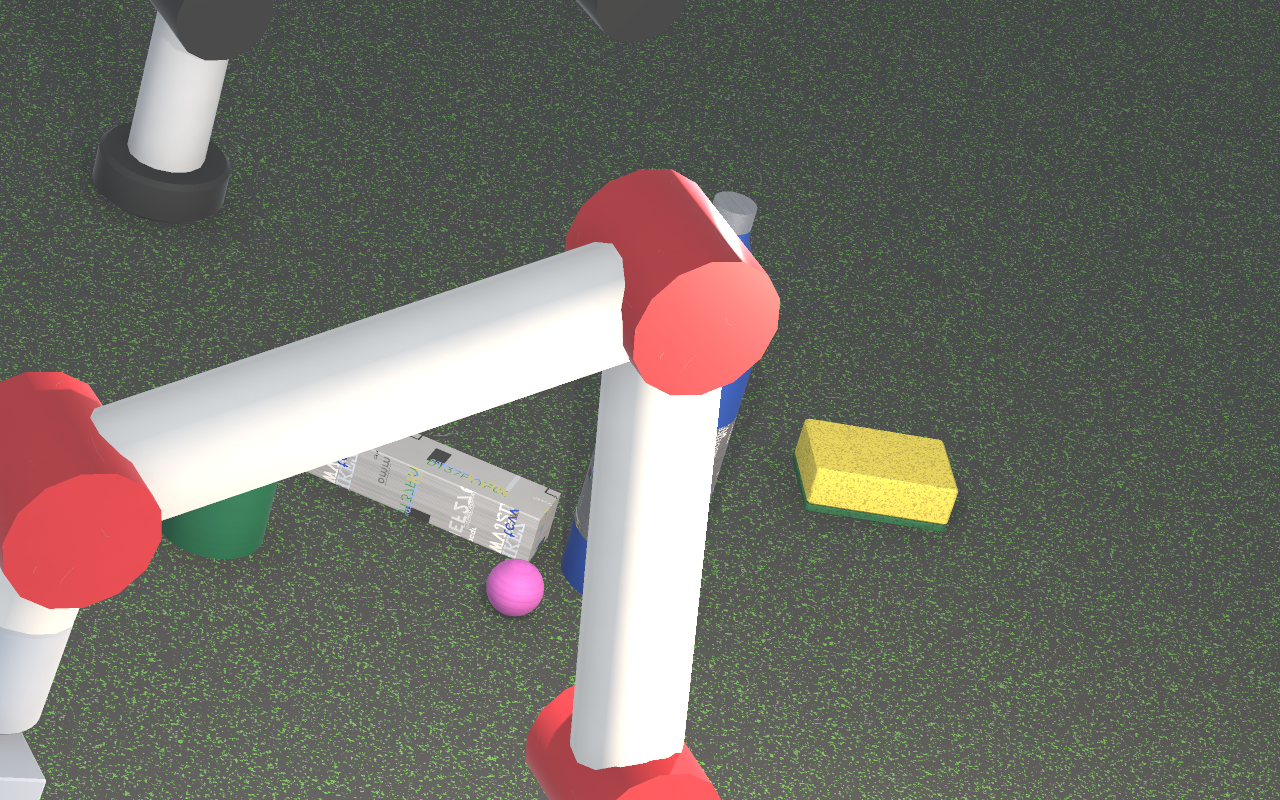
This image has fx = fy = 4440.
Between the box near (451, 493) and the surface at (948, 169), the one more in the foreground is the box near (451, 493).
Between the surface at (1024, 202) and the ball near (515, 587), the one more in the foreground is the ball near (515, 587).
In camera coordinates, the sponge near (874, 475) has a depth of 328 cm.
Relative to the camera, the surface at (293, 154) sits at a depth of 354 cm.
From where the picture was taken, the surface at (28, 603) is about 233 cm away.
